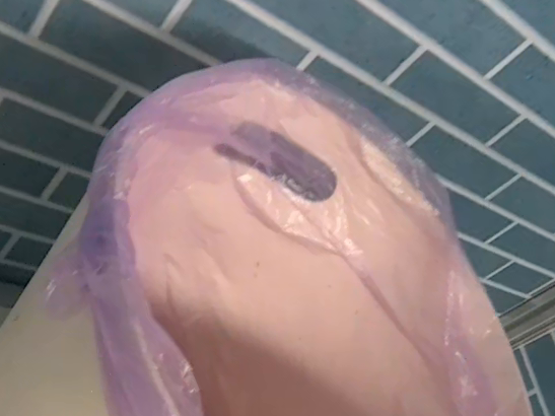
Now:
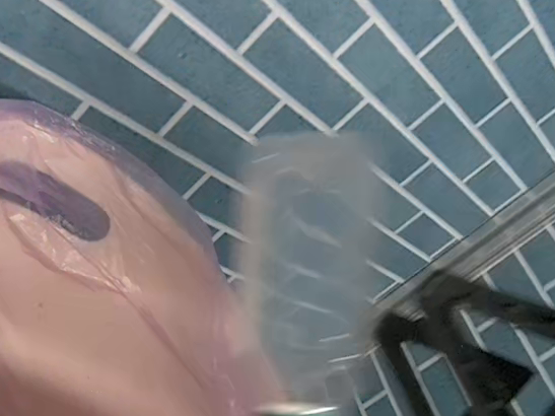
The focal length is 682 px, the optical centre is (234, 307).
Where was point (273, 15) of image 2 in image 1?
out of view
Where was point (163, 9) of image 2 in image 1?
out of view
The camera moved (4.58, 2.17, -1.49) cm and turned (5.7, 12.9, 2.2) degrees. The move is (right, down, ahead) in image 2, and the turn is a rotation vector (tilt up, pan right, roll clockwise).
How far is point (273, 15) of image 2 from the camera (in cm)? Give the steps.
Match in image 1: out of view, so can't triangulate
Depth by eye ≈ 46.0 cm
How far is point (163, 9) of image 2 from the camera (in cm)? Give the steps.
Match in image 1: out of view, so can't triangulate
Depth by eye ≈ 42.9 cm
